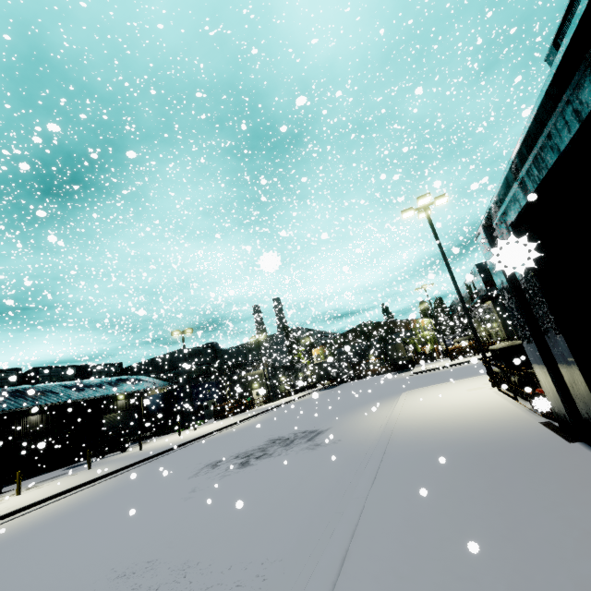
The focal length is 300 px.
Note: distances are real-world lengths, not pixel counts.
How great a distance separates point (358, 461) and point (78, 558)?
7221mm

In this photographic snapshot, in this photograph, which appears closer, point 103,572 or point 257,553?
point 257,553

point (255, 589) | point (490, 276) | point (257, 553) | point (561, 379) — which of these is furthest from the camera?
point (490, 276)

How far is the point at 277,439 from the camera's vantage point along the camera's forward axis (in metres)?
15.4

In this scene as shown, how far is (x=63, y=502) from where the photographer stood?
12875 millimetres

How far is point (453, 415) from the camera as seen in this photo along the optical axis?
10250 mm

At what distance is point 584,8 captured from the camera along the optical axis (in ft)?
8.32

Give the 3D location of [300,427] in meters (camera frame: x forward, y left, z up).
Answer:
(17.33, -0.30, -7.72)

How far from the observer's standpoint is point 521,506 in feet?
13.8

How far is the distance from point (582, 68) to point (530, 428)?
7427 millimetres

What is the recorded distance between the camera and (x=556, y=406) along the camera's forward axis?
6.54 m

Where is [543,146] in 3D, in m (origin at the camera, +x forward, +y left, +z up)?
(4.19, -3.52, 2.12)

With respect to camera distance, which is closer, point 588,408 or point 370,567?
point 370,567

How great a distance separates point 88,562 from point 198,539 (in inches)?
100

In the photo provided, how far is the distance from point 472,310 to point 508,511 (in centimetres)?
4757

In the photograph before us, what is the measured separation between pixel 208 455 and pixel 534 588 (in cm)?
1542

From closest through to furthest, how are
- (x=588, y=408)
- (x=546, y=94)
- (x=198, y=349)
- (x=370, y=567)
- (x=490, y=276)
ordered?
(x=546, y=94)
(x=370, y=567)
(x=588, y=408)
(x=490, y=276)
(x=198, y=349)

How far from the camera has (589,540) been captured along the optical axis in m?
3.29

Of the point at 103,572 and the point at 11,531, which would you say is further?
the point at 11,531

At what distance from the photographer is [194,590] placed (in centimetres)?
459

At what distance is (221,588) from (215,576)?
388 millimetres

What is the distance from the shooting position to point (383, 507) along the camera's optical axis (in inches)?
201

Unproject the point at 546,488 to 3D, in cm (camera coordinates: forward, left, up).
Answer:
(448, -380, -293)
